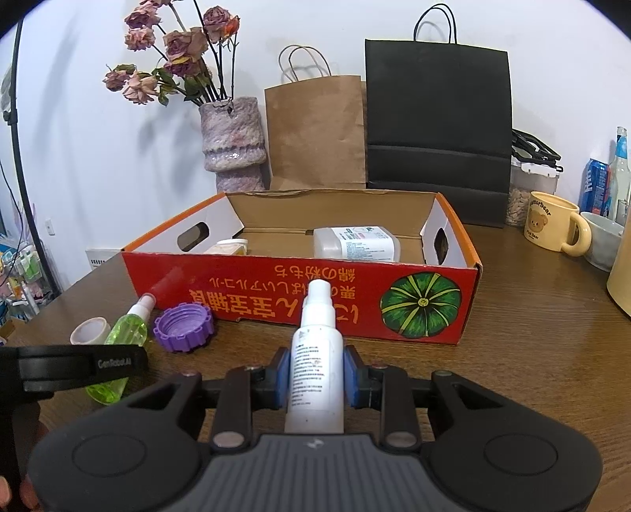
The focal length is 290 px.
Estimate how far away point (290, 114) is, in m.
0.509
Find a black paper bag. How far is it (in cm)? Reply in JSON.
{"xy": [438, 130], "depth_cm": 40.3}
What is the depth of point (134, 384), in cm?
19.1
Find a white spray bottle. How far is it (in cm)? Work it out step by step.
Pixel: (316, 366)
Opposite edges: (290, 356), (343, 356)
Size in the image = 343 - 290 = 53 px
Actual size ~ 2.5 cm
Depth = focal length * actual size / size in the image = 290 * 2.5 / 53 = 13.7 cm
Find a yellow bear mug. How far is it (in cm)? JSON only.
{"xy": [552, 227], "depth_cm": 34.1}
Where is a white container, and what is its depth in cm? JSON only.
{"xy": [355, 244], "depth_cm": 28.6}
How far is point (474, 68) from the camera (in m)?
0.326
